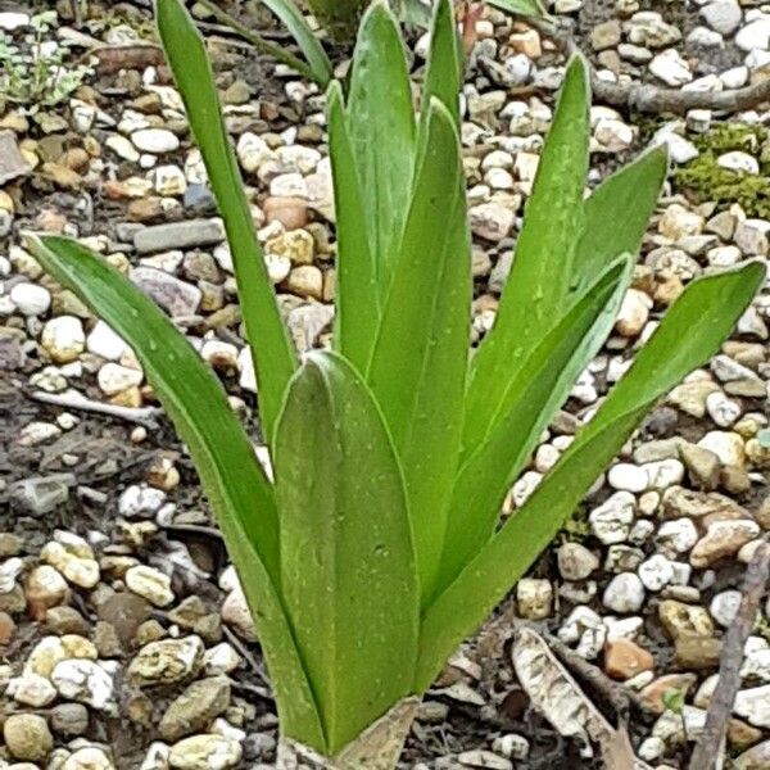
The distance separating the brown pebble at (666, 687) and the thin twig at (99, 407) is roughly 8.0 inches.
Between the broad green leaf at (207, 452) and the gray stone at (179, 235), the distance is 11.0 inches.
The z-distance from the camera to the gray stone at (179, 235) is 36.0 inches.
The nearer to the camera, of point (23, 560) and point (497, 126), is point (23, 560).
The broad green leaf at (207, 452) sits 25.4 inches from the camera.
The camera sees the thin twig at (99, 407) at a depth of 33.3 inches.
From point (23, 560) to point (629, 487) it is 7.5 inches.
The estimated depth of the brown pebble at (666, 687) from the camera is 30.6 inches.
